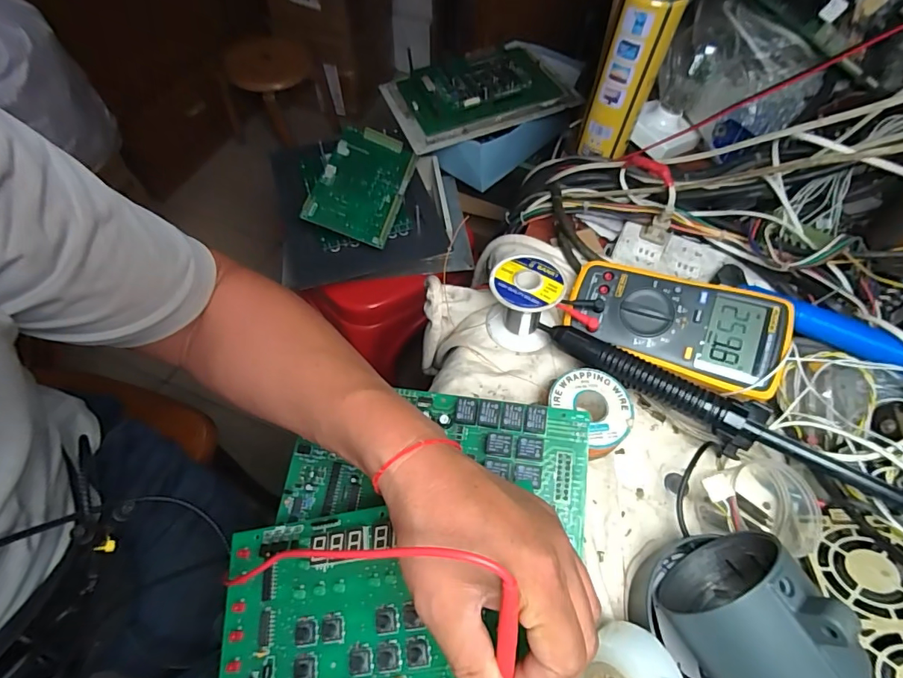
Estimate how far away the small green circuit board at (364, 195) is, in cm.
68.2
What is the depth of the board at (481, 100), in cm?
80.5
